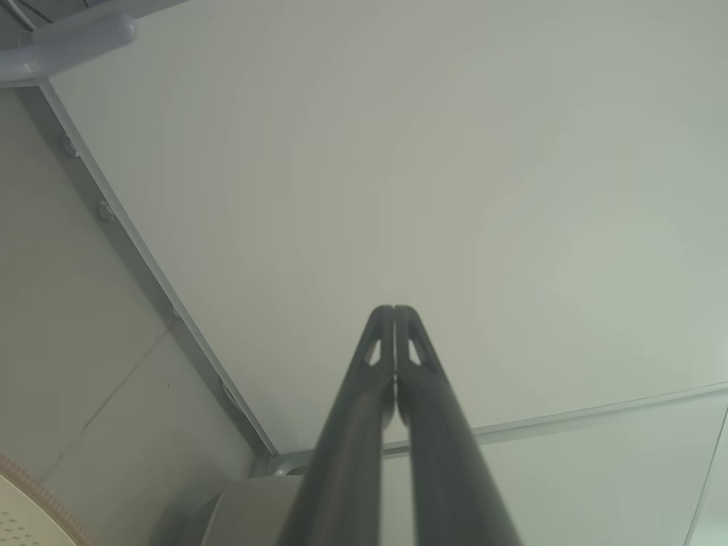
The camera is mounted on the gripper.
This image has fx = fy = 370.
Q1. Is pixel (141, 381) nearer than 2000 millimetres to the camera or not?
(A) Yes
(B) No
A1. A

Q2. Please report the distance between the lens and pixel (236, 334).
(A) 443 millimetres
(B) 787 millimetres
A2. B

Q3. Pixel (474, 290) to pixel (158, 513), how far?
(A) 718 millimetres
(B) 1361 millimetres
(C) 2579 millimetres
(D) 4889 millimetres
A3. A

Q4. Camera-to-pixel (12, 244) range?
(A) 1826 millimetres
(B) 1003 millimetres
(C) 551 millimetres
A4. C

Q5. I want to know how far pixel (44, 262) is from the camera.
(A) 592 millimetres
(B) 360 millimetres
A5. A

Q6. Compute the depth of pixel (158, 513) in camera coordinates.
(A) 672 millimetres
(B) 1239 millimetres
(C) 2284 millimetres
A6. A

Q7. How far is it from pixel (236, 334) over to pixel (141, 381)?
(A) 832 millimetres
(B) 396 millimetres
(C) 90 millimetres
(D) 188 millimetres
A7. D

